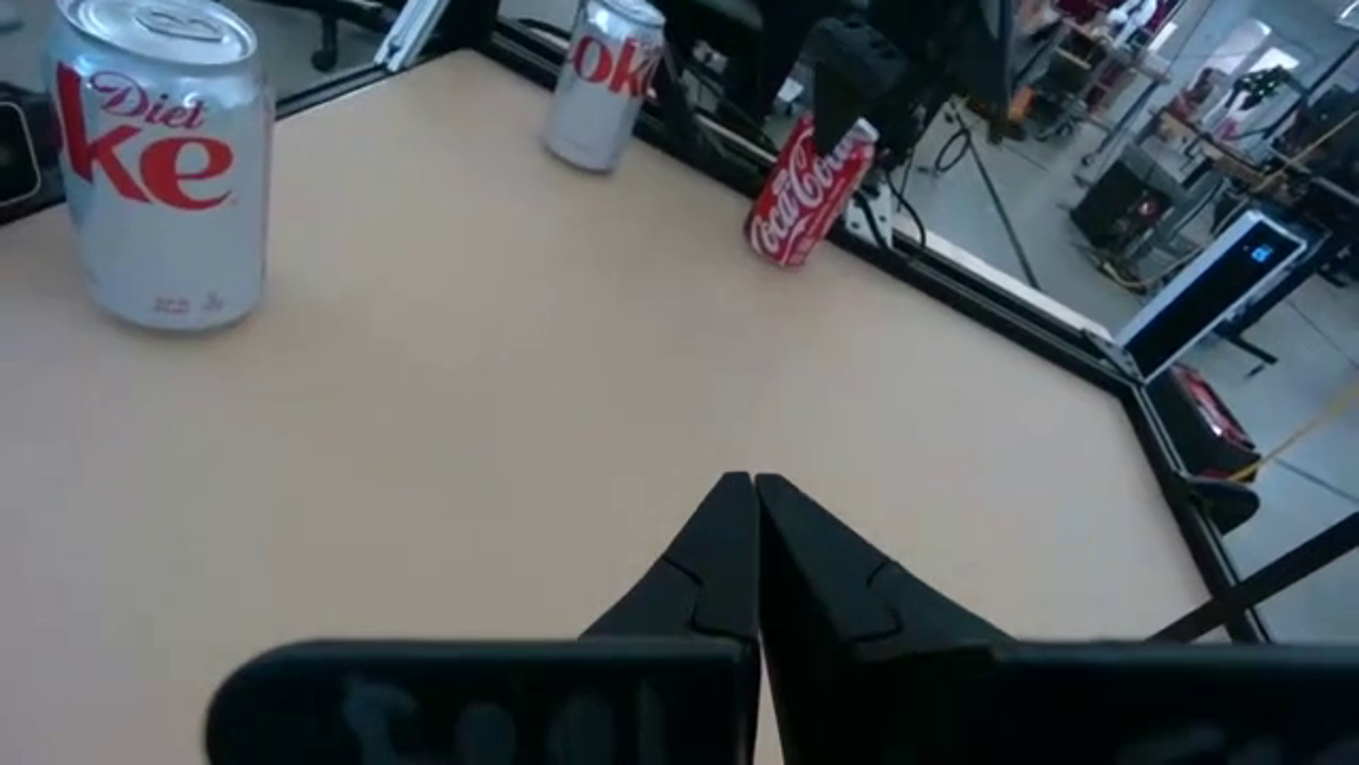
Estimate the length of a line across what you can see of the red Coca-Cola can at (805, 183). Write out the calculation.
Actual span ≈ 6.5 cm
Opposite edges: (776, 165), (845, 207)
Apparent span = √((845 − 776)² + (207 − 165)²) = 81 px
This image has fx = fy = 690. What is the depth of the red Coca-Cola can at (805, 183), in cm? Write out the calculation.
Distance from the camera = focal length × actual span / apparent span = 690 × 6.5 / 81 = 55.4 cm
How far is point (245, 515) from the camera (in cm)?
25.3
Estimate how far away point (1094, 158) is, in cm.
408.3
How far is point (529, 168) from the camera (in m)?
0.531
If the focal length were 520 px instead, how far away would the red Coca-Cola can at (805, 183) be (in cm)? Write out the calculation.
Distance from the camera = focal length × actual span / apparent span = 520 × 6.5 / 81 = 41.7 cm
